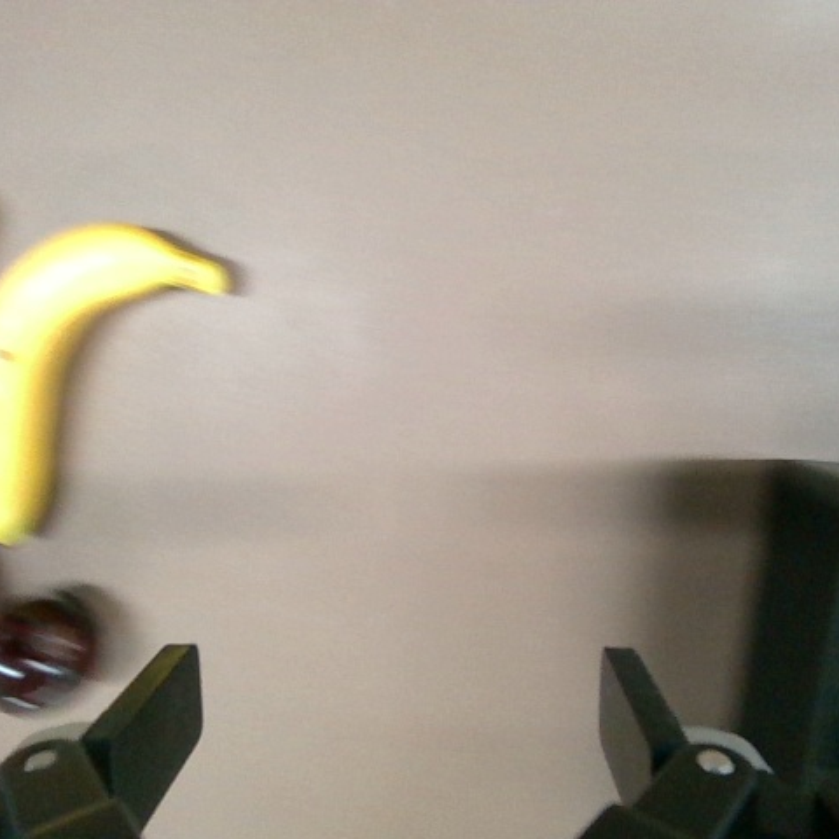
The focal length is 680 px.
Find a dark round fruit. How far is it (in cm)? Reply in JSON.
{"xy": [39, 642], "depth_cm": 33.7}
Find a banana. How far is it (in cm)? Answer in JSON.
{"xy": [90, 270], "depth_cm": 32.0}
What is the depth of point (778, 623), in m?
0.33
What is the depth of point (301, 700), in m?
0.38
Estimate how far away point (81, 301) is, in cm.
32.6
